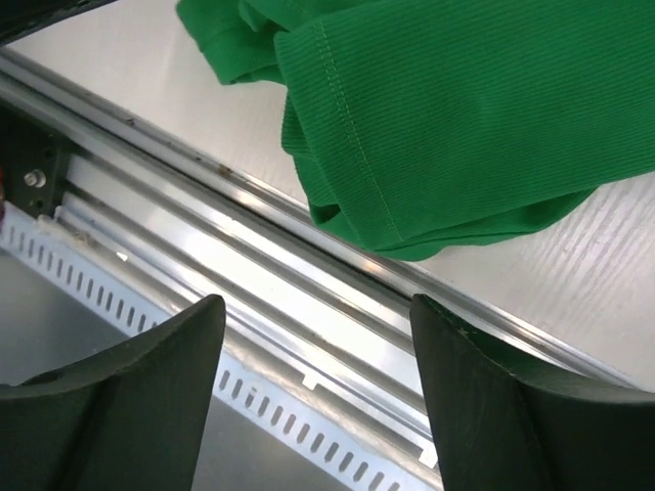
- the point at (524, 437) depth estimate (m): 0.067
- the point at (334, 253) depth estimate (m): 0.237
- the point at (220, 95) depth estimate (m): 0.239
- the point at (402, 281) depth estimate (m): 0.226
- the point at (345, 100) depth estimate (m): 0.128
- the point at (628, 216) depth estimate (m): 0.180
